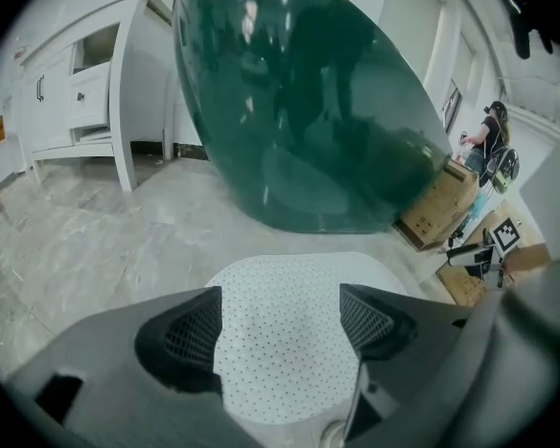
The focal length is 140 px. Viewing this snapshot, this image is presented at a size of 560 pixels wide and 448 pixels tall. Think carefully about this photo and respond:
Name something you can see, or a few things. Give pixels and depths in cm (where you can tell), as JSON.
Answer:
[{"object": "mat", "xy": [281, 356]}, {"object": "dark green bathtub", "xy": [300, 96], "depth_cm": 19.4}, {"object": "white cabinet", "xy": [81, 87]}]

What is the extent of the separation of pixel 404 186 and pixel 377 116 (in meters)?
0.31

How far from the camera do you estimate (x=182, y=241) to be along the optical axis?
366mm

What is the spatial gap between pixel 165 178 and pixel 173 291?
1.866 feet

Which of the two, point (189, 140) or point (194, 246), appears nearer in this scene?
point (194, 246)

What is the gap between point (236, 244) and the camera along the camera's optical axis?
416 millimetres

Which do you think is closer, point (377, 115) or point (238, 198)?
point (377, 115)

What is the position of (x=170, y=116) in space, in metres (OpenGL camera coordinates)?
(-0.646, 0.621, -0.596)

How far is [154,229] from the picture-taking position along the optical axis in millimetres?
359

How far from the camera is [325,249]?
0.50 meters

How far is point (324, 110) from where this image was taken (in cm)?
21.5

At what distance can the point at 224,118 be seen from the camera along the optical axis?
23.6 centimetres

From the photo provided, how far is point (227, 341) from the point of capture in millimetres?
226

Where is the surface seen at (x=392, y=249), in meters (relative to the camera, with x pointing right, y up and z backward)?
(0.556, -0.134, -0.607)

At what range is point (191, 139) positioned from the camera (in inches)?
28.46

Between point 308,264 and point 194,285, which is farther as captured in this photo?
point 308,264

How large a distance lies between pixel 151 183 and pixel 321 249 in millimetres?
776

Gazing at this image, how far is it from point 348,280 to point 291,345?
25.9cm
